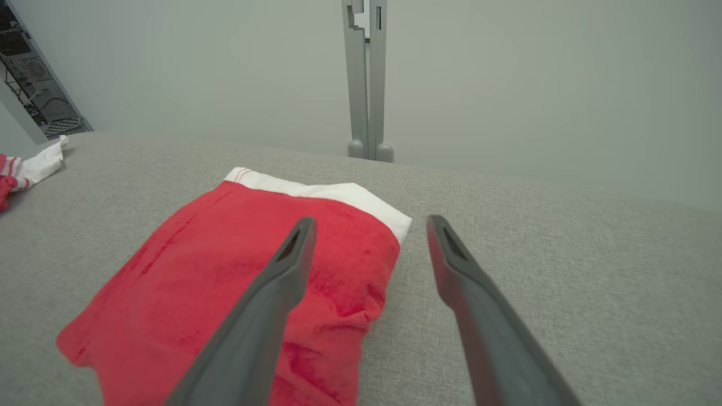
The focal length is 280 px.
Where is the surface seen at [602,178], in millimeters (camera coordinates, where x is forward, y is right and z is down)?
(550, 488, -45)

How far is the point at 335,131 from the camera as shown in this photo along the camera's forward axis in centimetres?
66.3

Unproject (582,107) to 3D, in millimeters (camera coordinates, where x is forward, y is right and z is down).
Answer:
(483, 395, -165)

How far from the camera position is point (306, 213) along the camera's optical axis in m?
0.171

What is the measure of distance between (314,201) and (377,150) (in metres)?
0.506

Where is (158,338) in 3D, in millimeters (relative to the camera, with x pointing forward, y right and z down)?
(129, -96, 66)

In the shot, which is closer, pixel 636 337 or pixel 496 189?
pixel 636 337

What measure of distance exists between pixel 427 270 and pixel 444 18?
17.53 inches

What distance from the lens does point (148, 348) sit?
0.414 ft

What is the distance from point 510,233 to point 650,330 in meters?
0.109

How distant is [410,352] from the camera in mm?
169

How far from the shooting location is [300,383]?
0.381 ft

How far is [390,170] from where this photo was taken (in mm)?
341

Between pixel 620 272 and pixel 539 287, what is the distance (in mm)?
73

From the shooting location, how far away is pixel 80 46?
71.6 centimetres

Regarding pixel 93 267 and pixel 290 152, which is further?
pixel 290 152

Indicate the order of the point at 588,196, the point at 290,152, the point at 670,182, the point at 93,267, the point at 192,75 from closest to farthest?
the point at 93,267 → the point at 588,196 → the point at 290,152 → the point at 670,182 → the point at 192,75

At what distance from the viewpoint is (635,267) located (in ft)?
0.703

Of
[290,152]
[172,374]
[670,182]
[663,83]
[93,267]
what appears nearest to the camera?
[172,374]

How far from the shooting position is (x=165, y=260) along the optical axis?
16.3 cm

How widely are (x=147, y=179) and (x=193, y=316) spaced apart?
0.264 m

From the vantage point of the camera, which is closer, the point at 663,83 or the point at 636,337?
the point at 636,337

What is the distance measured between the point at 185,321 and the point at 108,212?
22.5 cm
